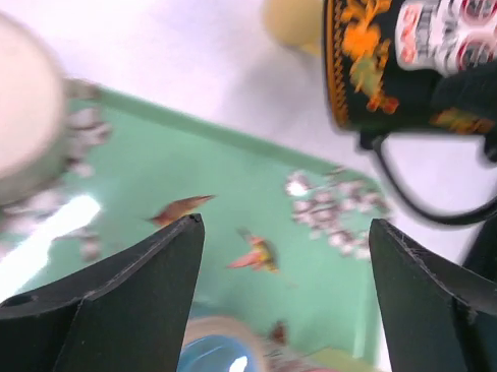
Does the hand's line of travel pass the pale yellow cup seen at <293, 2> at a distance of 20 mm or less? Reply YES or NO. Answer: NO.
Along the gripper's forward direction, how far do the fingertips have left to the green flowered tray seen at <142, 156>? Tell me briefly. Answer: About 153 mm, forward only.
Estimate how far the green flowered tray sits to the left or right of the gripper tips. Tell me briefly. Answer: Maybe 133 mm to the left.
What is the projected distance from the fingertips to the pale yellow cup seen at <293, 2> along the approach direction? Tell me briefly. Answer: Looks like 283 mm.
